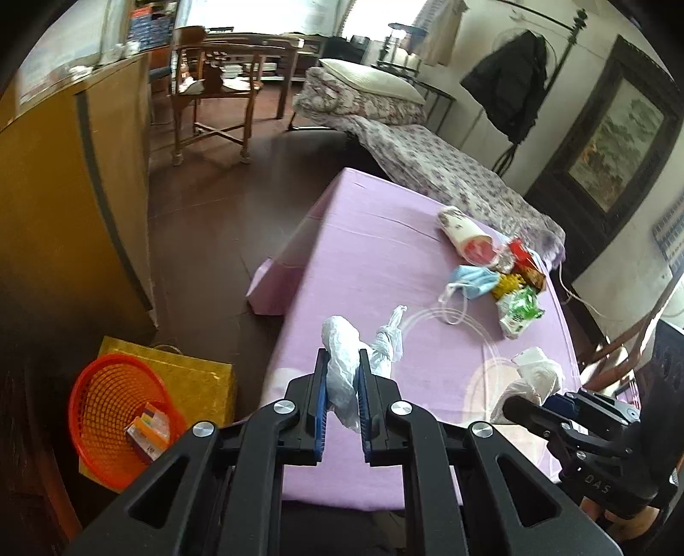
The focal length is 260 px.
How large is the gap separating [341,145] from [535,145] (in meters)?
1.355

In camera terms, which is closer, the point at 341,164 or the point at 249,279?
the point at 249,279

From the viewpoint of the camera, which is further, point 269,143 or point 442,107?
point 442,107

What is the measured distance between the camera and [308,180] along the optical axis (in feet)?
4.242

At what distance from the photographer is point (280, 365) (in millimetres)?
213

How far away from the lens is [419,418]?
74 millimetres

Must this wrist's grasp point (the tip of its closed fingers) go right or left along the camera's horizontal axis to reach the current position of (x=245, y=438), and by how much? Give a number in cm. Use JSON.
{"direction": "left", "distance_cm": 2.8}

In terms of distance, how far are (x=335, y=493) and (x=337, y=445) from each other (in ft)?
0.137

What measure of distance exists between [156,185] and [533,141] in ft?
7.281

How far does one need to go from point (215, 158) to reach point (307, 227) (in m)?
1.143

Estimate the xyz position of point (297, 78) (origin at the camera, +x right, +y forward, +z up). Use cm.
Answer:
(-55.5, 237.8, 256.7)

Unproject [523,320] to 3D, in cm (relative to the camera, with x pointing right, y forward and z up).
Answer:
(23.8, 28.7, -3.9)

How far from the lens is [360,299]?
27.8cm

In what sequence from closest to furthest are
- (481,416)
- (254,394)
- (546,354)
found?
(481,416), (546,354), (254,394)

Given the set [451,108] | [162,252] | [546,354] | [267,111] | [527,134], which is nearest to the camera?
[546,354]

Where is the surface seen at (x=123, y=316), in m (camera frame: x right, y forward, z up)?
(-0.583, 0.514, -0.066)

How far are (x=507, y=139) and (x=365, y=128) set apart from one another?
0.987 m

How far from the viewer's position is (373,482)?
0.171 m

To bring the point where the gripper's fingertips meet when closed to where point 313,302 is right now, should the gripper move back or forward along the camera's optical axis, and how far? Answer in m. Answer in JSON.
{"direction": "forward", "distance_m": 0.130}

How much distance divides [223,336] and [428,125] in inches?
82.24

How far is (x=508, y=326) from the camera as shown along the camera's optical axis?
279mm

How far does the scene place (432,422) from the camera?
2.81 inches

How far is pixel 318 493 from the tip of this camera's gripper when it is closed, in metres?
0.124

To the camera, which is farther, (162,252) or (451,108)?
(451,108)

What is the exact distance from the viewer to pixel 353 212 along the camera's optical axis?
0.369 m

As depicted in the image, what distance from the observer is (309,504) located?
15.2 cm

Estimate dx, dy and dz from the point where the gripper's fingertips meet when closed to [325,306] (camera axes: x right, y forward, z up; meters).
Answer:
(-0.017, 0.131, 0.020)
